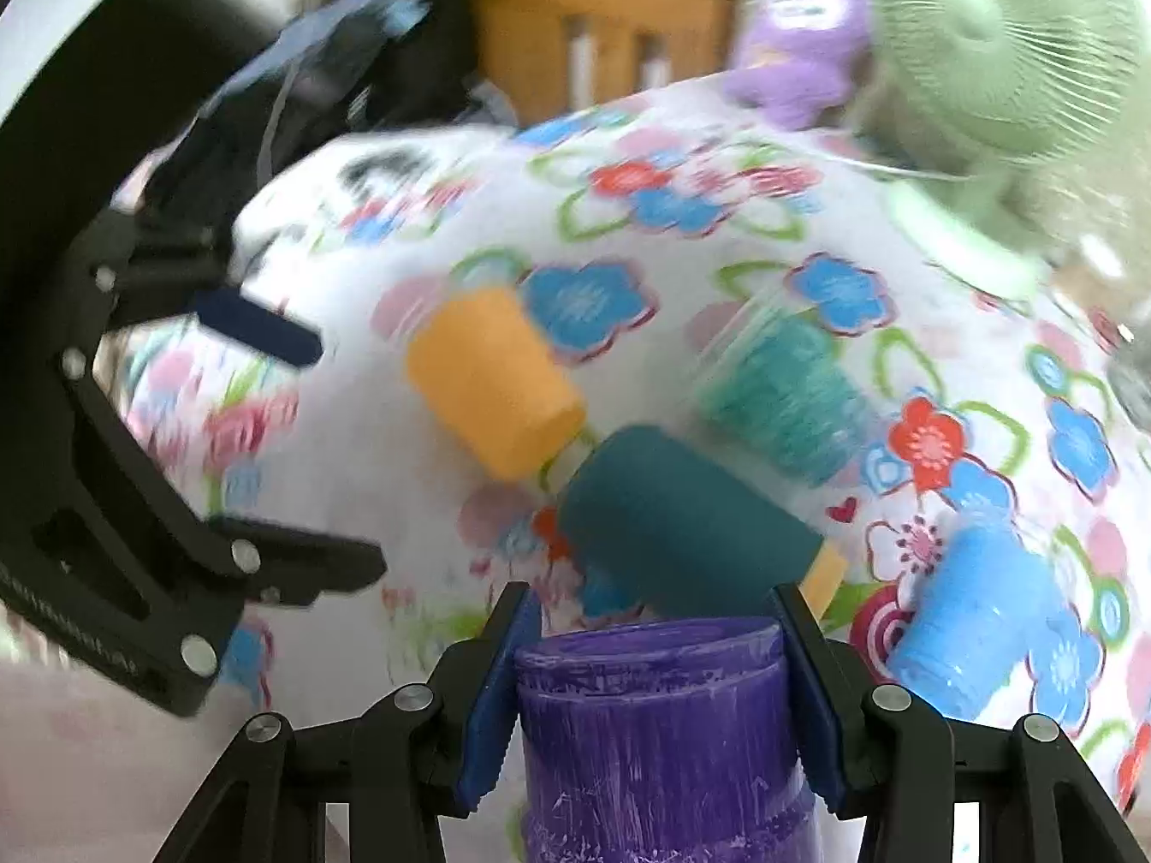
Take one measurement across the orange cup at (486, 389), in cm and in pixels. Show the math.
Actual size ≈ 6.0 cm
Edge pixels: (441, 423), (547, 345)
Size in the image = sqrt((547 - 441)^2 + (423 - 345)^2) = 132 px
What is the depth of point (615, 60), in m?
0.600
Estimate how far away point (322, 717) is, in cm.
18.8
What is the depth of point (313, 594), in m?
0.106
